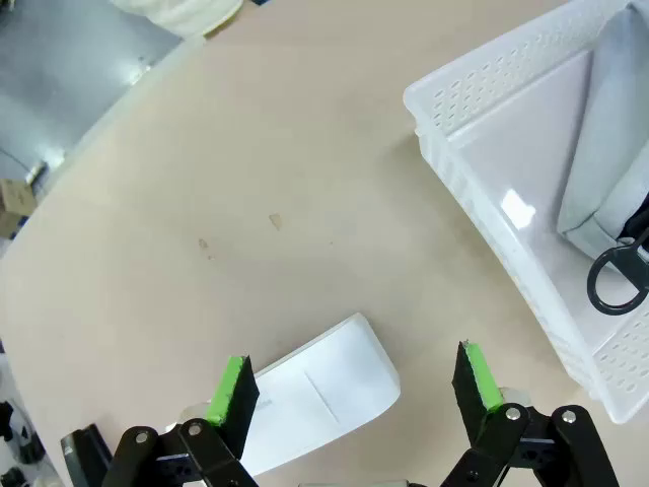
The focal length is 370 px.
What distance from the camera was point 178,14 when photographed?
11.82 inches

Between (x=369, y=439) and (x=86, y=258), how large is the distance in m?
0.286

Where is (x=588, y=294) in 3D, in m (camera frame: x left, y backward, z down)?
(-0.146, -0.166, 0.025)

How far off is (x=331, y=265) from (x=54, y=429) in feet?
1.130

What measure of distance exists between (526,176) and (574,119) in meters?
0.070

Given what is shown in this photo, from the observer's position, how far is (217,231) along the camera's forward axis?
0.875 feet

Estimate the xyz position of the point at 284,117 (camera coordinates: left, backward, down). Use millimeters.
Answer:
(31, -269, -101)

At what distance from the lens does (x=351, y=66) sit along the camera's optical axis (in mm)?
264

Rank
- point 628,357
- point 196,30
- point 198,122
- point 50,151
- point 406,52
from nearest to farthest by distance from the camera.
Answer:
1. point 628,357
2. point 406,52
3. point 198,122
4. point 196,30
5. point 50,151

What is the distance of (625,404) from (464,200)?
0.157 meters

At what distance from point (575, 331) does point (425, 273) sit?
0.108 meters

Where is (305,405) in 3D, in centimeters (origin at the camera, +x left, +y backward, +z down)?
(0.9, -17.1, 7.7)

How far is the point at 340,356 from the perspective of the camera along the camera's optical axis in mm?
172

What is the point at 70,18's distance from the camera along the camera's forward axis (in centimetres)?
141.3

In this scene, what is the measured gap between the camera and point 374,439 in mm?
228

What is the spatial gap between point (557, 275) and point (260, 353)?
8.44 inches

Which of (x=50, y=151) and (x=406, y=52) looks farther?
(x=50, y=151)

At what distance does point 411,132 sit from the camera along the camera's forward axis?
0.818 ft

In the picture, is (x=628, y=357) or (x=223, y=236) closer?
(x=628, y=357)

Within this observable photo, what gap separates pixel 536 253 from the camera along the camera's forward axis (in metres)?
0.221

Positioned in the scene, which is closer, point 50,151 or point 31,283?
point 31,283

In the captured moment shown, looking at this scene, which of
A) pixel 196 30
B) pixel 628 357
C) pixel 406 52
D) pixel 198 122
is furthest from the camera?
pixel 196 30

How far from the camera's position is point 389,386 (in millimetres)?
173
